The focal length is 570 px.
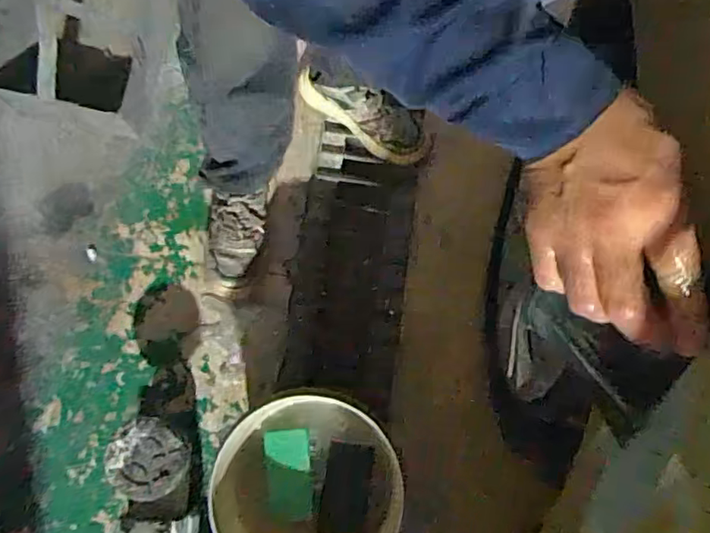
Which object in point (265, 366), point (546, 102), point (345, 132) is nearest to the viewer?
point (546, 102)

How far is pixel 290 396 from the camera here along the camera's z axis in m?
0.852

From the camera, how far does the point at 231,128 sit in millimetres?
911

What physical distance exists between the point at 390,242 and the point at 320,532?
22.51 inches

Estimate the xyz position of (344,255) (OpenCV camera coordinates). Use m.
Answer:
(-0.023, -0.023, 1.182)

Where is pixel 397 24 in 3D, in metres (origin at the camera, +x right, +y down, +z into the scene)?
(0.023, -0.134, 0.319)

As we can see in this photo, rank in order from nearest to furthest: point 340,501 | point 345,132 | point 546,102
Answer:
point 546,102 → point 340,501 → point 345,132

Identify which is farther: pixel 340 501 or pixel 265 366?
pixel 265 366

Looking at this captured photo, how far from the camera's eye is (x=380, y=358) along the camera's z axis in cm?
112.5

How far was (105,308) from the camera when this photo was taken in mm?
1142

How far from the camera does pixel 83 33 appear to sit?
4.080 ft

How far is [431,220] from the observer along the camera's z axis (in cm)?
118.2

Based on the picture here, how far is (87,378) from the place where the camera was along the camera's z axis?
1.126 metres

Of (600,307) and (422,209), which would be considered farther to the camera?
(422,209)

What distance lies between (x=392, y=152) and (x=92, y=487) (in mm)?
851

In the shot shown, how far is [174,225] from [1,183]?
379 mm

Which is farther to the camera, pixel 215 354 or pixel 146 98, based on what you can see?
pixel 146 98

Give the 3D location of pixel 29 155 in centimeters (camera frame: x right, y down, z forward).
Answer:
(-68.7, -23.5, 121.2)

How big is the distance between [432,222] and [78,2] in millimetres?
904

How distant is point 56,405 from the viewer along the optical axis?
1.132 meters

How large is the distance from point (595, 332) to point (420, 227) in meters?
0.790

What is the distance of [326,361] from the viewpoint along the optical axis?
1.121m

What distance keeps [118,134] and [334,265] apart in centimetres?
54.1
